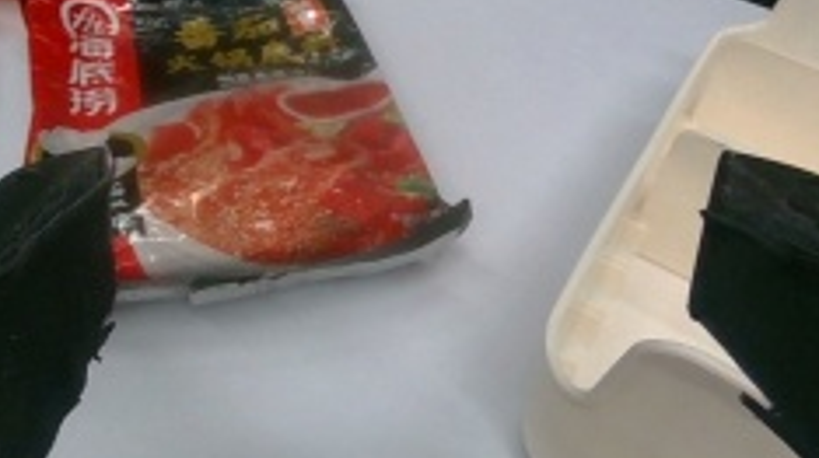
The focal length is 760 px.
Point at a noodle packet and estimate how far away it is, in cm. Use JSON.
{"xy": [201, 64], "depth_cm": 32.4}
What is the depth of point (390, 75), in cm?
36.0
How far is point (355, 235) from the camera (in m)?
0.239
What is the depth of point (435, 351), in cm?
24.8
